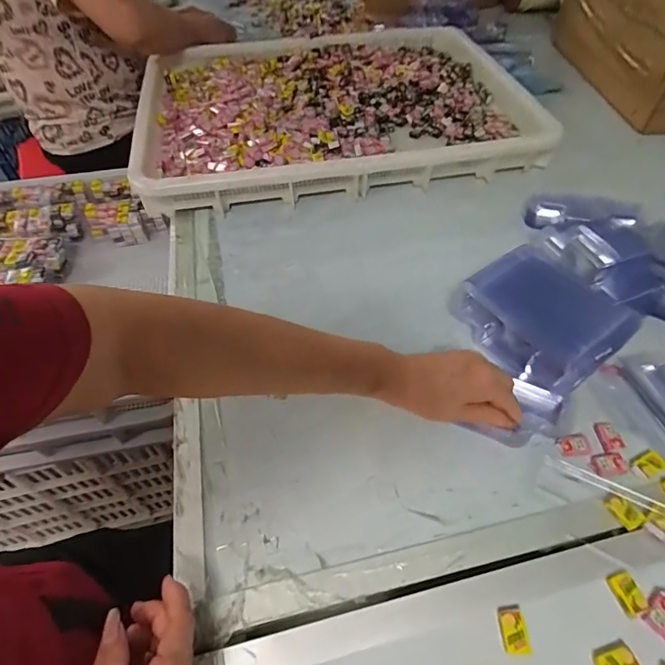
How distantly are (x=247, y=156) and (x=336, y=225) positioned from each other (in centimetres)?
18.0

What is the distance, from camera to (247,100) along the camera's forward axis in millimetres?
766

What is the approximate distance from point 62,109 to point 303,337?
87.1cm

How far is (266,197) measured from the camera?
2.142 ft

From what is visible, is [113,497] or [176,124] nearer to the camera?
[176,124]

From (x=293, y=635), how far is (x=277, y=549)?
0.200 feet

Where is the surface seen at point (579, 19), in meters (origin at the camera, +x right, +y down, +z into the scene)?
(0.512, -0.650, 0.911)

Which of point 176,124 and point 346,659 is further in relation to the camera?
point 176,124

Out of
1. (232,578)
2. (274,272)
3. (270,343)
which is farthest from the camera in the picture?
(274,272)

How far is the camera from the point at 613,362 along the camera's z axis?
0.463 m

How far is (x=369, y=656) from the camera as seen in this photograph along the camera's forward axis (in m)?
0.314

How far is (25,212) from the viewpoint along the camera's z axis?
71.4 centimetres

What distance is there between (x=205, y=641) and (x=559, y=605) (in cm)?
26.2

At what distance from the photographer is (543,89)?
0.870 m

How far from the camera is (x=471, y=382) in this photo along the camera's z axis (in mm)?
357

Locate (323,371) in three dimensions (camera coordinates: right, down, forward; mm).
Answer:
(-6, 29, 331)

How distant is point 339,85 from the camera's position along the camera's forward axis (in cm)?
81.2

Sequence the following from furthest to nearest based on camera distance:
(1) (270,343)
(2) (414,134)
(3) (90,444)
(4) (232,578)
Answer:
(2) (414,134) → (3) (90,444) → (4) (232,578) → (1) (270,343)

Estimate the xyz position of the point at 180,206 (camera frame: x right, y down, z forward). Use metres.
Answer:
(-0.222, -0.184, 0.640)

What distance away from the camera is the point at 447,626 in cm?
32.2

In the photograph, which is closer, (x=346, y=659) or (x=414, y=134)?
(x=346, y=659)

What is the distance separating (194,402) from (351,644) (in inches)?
10.01

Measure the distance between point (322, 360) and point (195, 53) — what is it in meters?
0.832
